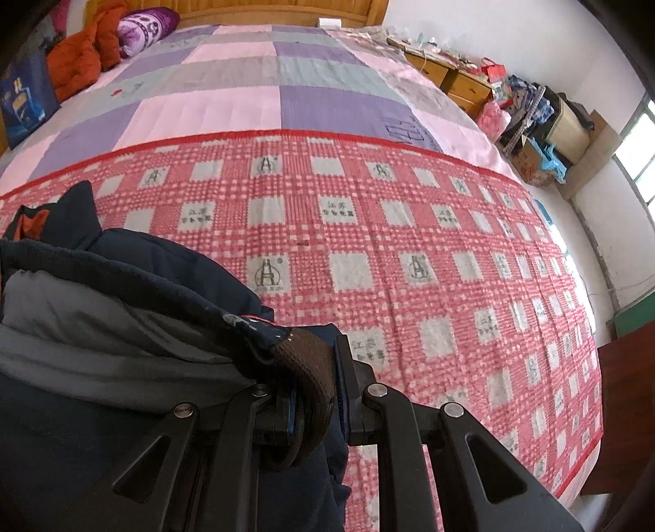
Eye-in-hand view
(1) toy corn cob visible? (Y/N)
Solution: N.
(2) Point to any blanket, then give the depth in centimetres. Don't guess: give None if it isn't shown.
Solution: (409, 245), 29 cm
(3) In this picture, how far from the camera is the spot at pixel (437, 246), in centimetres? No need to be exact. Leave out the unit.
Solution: 30
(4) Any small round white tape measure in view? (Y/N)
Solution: N.
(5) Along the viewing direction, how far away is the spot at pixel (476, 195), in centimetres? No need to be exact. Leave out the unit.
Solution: 38
